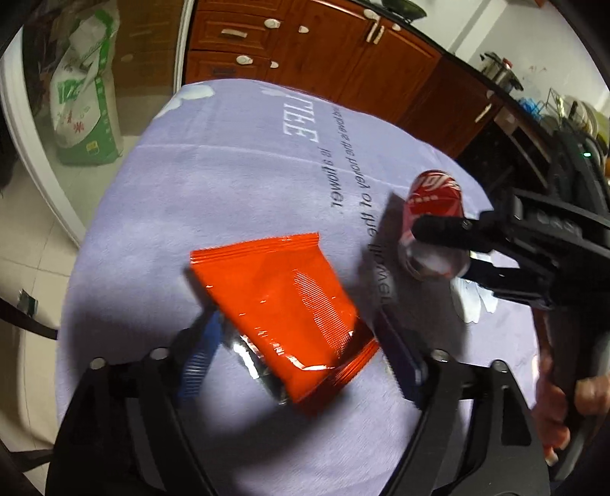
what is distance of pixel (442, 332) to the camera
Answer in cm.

~16.3 centimetres

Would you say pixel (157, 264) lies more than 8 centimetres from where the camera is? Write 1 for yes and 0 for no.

1

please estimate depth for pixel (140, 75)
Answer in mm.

~726 millimetres

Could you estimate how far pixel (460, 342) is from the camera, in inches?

~6.5 inches

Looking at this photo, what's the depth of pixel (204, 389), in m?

~0.097 metres

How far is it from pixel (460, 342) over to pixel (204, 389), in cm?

~20.8 centimetres

